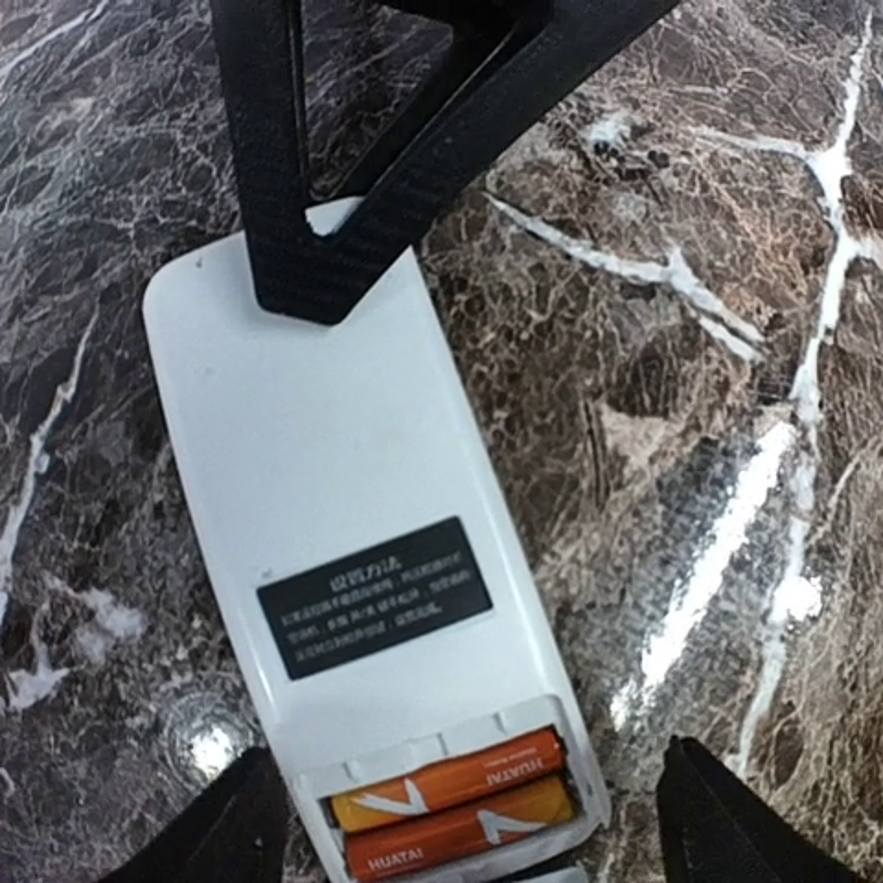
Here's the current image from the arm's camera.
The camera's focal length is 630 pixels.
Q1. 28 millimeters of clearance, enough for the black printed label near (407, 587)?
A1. Yes

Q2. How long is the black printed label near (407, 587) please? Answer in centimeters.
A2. 3.6 centimeters

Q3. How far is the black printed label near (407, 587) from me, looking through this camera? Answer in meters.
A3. 0.102 meters

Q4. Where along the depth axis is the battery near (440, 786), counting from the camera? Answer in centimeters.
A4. 9.7 centimeters

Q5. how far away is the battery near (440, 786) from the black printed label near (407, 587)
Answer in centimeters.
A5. 3.5 centimeters

